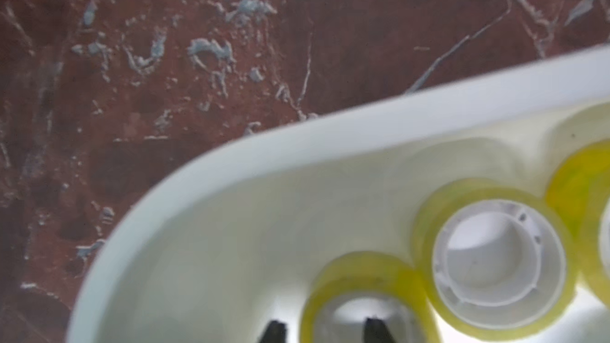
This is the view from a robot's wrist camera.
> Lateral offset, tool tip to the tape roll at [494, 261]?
Right by 2.2 in
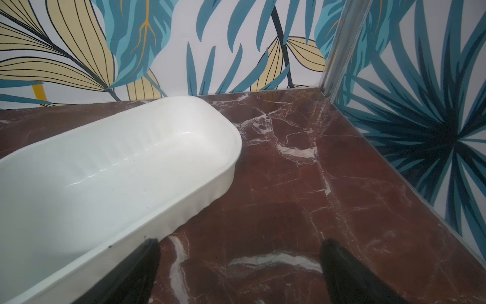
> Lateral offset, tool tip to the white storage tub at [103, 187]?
Left by 7.4 in
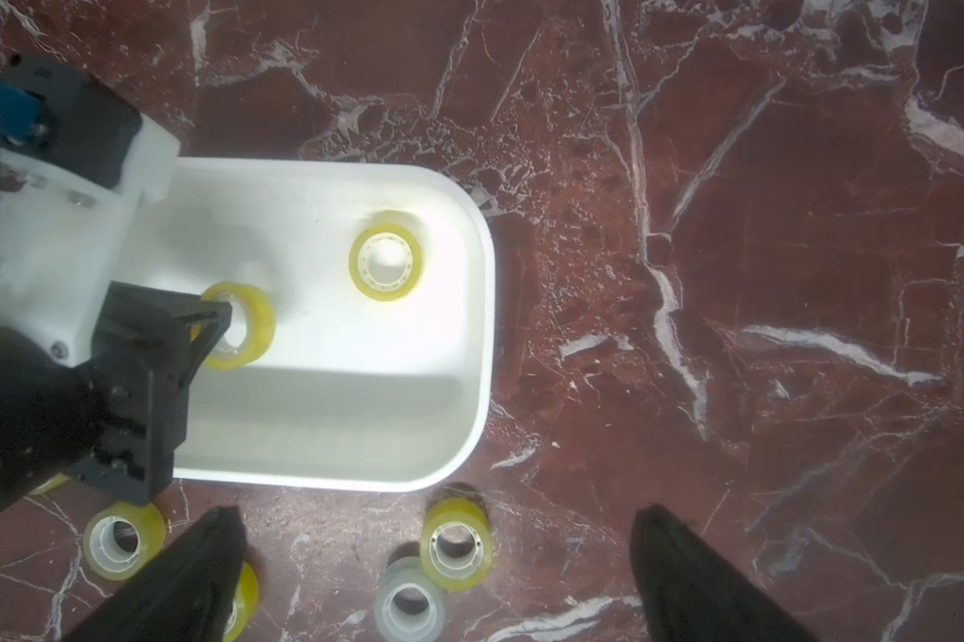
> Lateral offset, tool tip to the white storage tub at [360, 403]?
Left by 2.1 in
